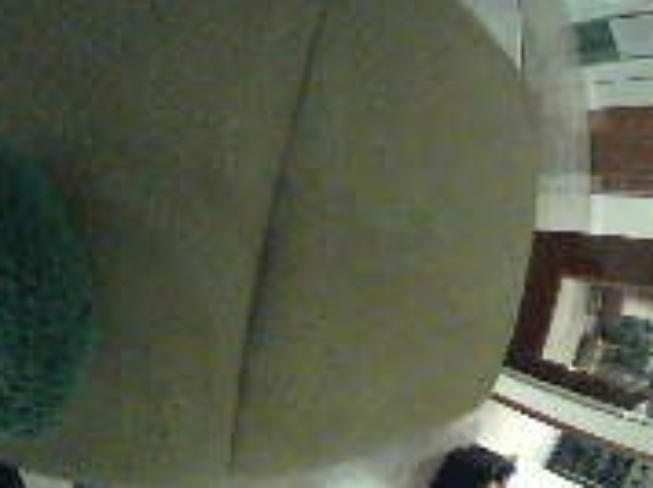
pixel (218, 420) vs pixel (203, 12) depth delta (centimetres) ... 4
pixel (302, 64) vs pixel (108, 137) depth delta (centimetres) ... 7
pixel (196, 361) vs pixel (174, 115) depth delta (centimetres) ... 3
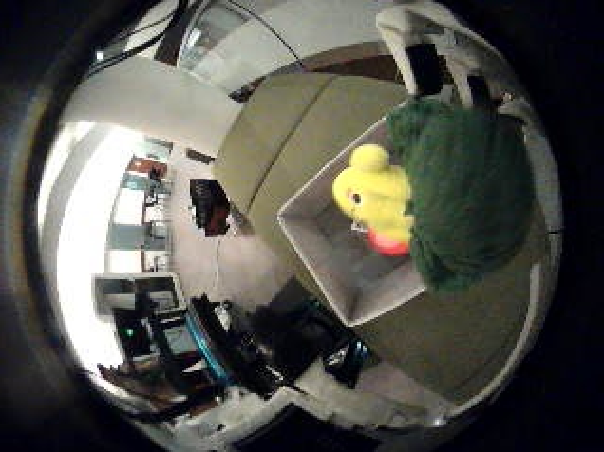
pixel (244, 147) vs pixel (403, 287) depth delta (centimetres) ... 44
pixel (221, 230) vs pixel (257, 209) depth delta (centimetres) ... 60
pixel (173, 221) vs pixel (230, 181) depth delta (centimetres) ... 231
